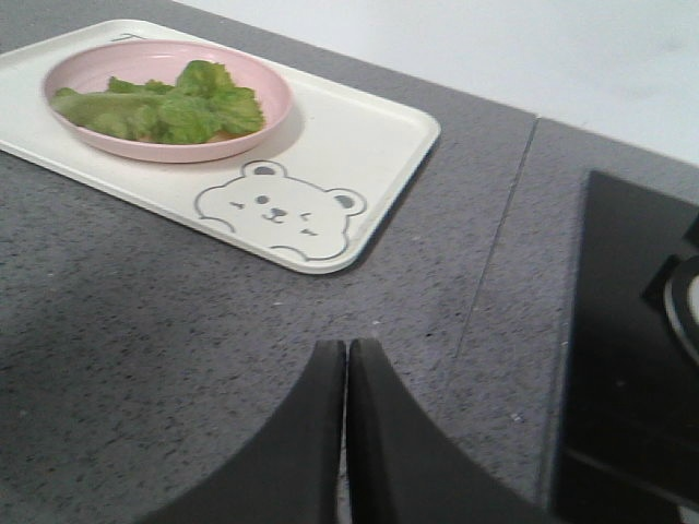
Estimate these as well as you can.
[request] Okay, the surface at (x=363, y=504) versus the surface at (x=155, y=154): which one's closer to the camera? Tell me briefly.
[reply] Should be the surface at (x=363, y=504).
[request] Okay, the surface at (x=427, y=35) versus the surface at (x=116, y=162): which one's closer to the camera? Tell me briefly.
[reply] Should be the surface at (x=116, y=162).
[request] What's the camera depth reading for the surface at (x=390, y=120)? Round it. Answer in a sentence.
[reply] It's 55 cm away.
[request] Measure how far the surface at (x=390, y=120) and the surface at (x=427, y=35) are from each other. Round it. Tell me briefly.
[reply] Estimated: 15 cm.
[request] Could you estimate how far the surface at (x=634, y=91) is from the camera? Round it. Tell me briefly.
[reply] 58 cm or so.
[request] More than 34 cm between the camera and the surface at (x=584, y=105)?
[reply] yes
